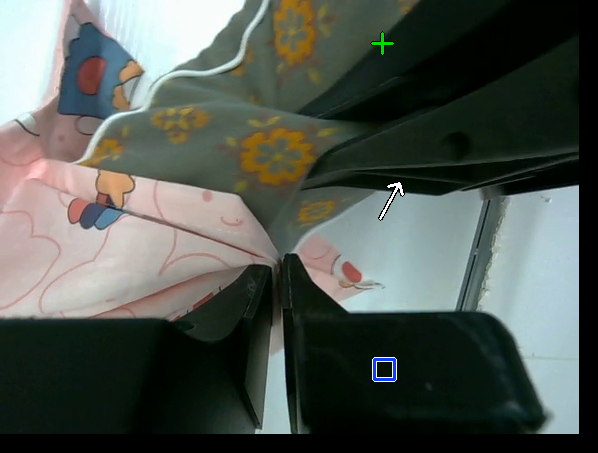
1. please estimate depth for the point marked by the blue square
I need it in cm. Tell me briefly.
About 3.1 cm from the camera.
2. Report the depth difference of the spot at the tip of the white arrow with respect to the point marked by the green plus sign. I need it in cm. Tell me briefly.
Something like 4.1 cm.
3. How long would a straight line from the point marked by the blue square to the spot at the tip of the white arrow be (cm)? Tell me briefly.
Straight line: 12.8 cm.
